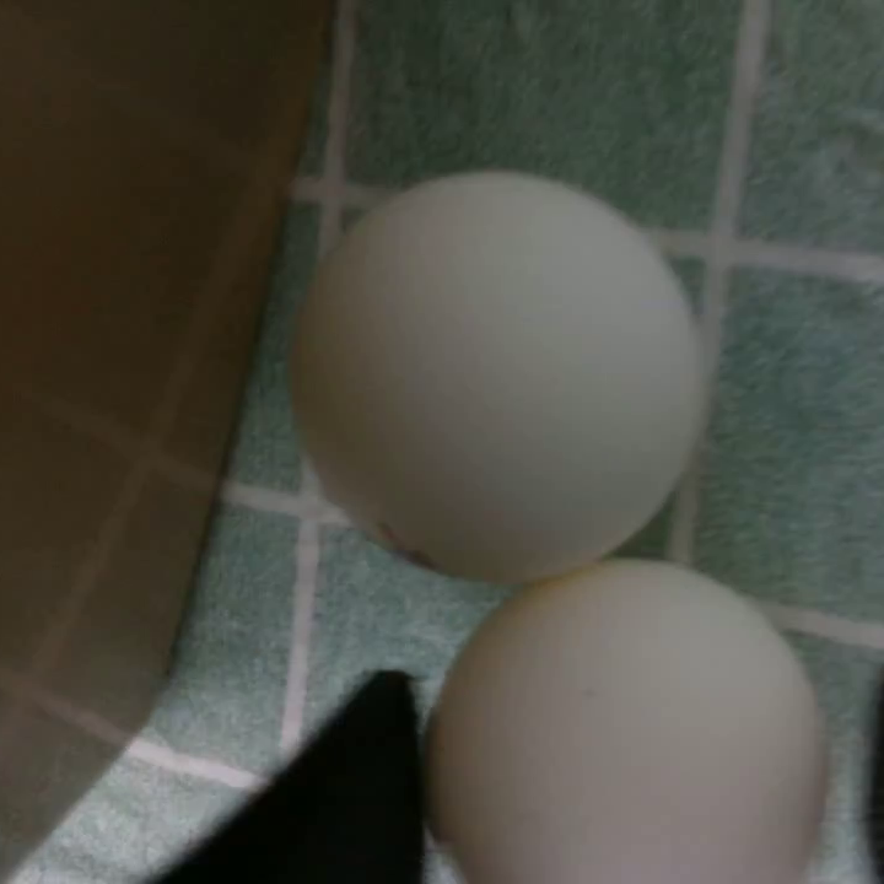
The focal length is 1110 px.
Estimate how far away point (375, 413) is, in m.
0.10
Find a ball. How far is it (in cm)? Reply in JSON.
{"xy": [628, 747], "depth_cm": 9.8}
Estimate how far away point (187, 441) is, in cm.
13.5
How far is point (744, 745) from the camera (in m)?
0.10
